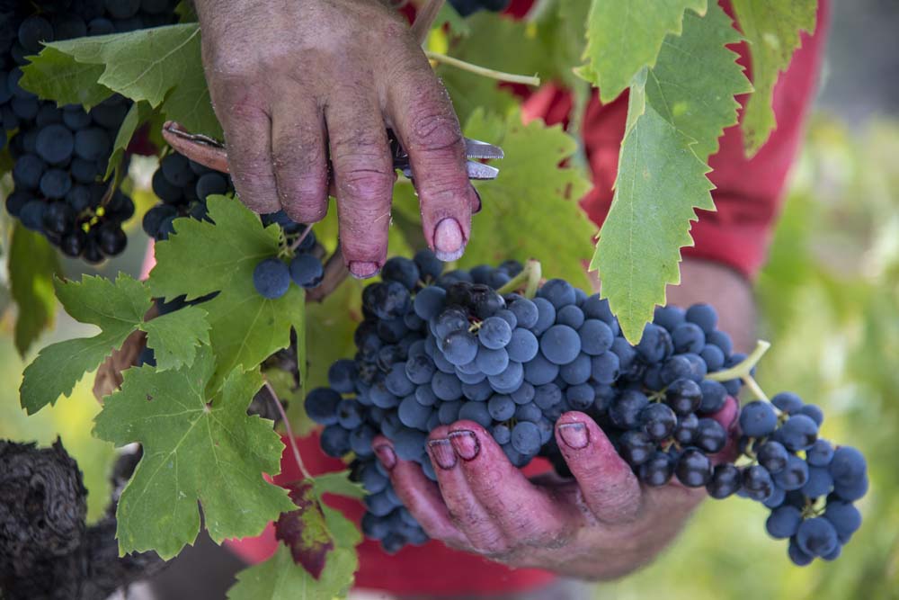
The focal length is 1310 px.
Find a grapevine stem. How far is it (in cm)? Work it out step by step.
Location: (483, 70)
Opposite edges: (424, 53), (539, 84)
Span in pixels = √((539 − 424)² + (84 − 53)²) = 119 px
True span ≈ 5.5 cm
Depth = focal length × true span ÷ span in pixels = 1310 × 5.5 ÷ 119 = 60.5 cm
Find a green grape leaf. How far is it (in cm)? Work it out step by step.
Location: (192, 456)
Opposite edges: (173, 370), (216, 541)
Span in pixels = √((216 − 173)² + (541 − 370)²) = 176 px
True span ≈ 7.5 cm
Depth = focal length × true span ÷ span in pixels = 1310 × 7.5 ÷ 176 = 55.8 cm
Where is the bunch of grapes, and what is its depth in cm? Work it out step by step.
Location: (566, 372)
Opposite edges: (342, 359), (863, 462)
Span in pixels = √((863 − 342)² + (462 − 359)²) = 531 px
True span ≈ 24.1 cm
Depth = focal length × true span ÷ span in pixels = 1310 × 24.1 ÷ 531 = 59.5 cm
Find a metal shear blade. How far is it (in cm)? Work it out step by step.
Location: (469, 153)
Opposite edges: (394, 158), (502, 157)
Span in pixels = √((502 − 394)² + (158 − 157)²) = 108 px
True span ≈ 4.4 cm
Depth = focal length × true span ÷ span in pixels = 1310 × 4.4 ÷ 108 = 53.4 cm
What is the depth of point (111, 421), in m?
0.554
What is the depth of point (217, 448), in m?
0.563
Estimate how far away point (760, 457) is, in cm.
60.0
